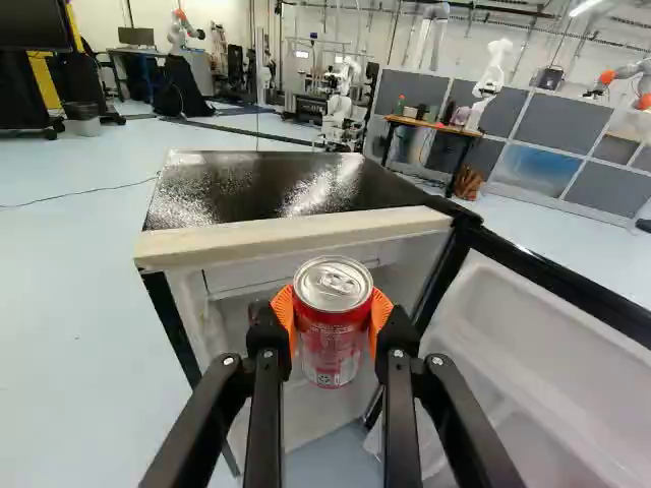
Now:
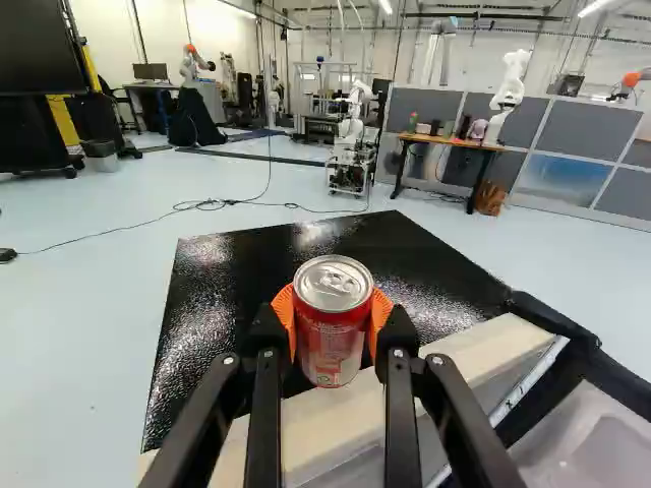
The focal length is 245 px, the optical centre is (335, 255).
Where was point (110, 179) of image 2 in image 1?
[91, 143]
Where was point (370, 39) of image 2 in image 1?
[366, 20]
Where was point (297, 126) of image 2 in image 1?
[287, 104]
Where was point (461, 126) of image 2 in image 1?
[445, 112]
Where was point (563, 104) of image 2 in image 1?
[541, 96]
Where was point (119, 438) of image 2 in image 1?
[103, 361]
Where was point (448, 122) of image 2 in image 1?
[433, 107]
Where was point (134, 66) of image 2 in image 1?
[120, 30]
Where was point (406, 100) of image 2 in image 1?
[395, 82]
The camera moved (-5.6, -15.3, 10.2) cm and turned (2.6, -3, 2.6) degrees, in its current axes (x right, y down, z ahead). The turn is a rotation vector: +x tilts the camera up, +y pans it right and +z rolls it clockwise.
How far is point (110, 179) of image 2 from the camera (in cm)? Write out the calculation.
Match in image 1: (91, 143)
Lens distortion: too large to triangulate
Depth ≈ 290.9 cm
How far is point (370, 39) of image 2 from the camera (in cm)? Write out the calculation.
Match in image 1: (366, 20)
Lens distortion: small
Without the rotation = (366, 20) rotated by (-2.6, 3, -2.6) degrees = (367, 38)
Disparity in x = 367 - 370 = -3 px, too small to triangulate
Depth ≈ 616.7 cm
